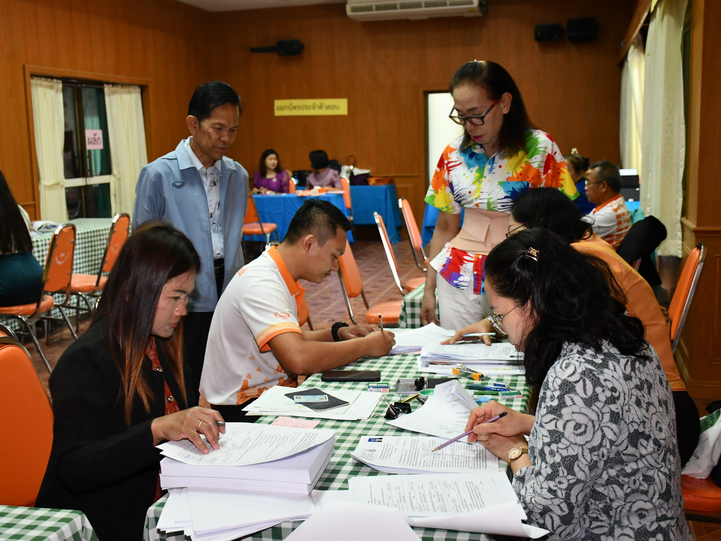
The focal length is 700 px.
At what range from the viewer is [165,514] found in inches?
45.9

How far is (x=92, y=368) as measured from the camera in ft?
4.72

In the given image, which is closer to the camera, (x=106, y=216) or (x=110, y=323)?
(x=110, y=323)

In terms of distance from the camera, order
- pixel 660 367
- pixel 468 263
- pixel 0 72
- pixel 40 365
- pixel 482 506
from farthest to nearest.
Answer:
pixel 0 72 → pixel 40 365 → pixel 468 263 → pixel 660 367 → pixel 482 506

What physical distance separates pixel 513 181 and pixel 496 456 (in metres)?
1.32

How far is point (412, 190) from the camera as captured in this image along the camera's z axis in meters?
10.4

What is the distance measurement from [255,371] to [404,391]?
1.78ft

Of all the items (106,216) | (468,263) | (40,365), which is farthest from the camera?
(106,216)

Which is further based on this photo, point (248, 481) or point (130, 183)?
point (130, 183)

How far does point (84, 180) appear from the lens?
7.91m

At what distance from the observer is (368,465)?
4.47ft

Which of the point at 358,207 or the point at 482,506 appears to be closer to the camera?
the point at 482,506

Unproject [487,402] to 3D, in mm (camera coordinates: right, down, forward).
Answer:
(287, 300, 1592)

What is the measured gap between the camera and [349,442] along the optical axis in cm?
148

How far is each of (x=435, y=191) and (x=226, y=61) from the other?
29.2ft

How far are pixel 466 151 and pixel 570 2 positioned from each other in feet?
25.7

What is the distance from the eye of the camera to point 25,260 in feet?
14.8

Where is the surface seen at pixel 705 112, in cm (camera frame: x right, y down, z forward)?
(184, -84, 377)

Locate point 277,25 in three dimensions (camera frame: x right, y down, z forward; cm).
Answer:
(-125, -368, 1052)

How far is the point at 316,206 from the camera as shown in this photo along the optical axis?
224 cm

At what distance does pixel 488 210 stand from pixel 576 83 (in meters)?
7.81

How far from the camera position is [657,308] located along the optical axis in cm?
205

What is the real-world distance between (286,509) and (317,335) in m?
1.22
